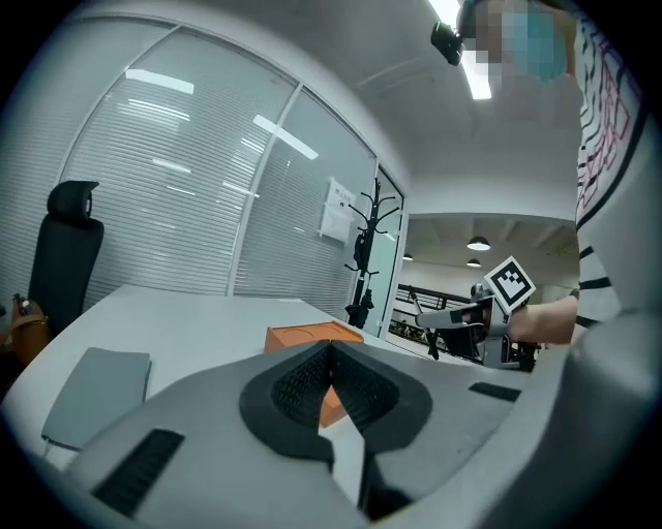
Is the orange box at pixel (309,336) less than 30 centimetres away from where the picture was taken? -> no
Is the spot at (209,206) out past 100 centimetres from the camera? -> no
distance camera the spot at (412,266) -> roughly 443.9 centimetres
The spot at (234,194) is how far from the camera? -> roughly 73.3 centimetres
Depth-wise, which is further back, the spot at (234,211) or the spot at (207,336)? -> the spot at (234,211)
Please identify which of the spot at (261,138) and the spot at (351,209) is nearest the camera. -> the spot at (261,138)
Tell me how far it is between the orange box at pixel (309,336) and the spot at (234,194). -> roughly 81.3 centimetres
